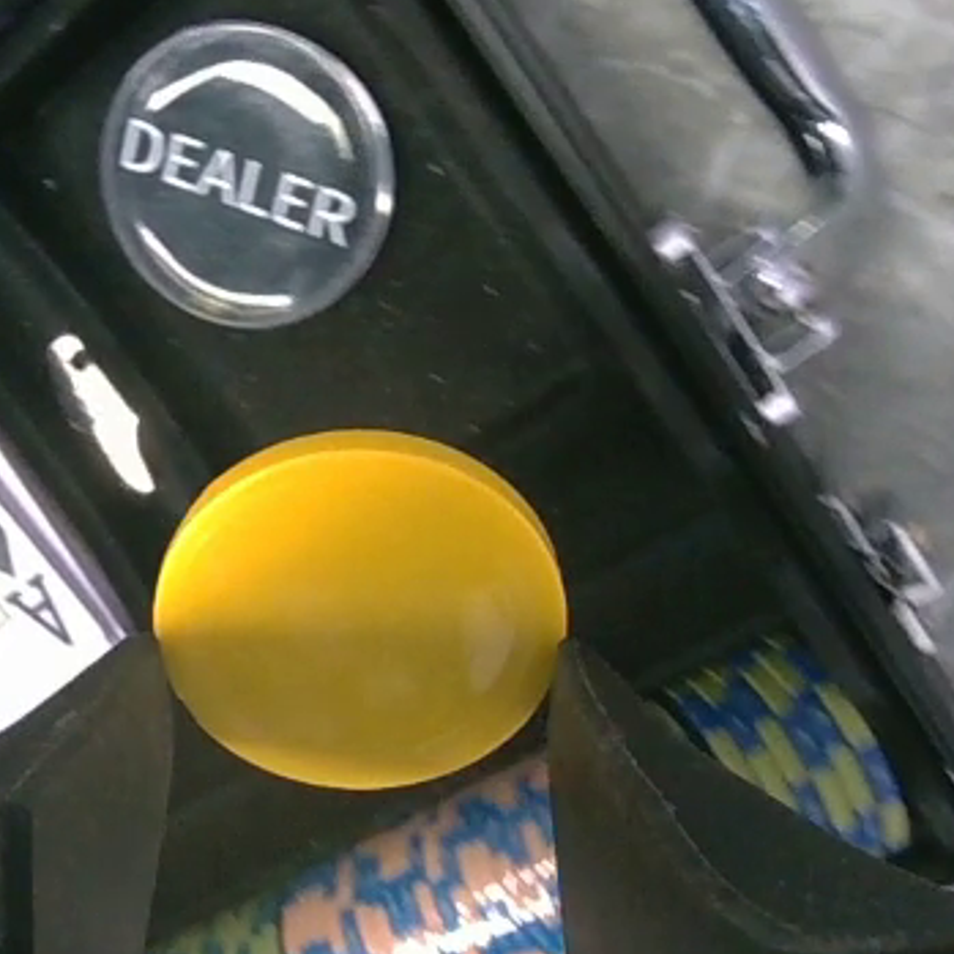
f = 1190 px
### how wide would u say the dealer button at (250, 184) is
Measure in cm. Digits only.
5.1

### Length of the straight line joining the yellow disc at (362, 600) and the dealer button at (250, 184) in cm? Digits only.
9.2

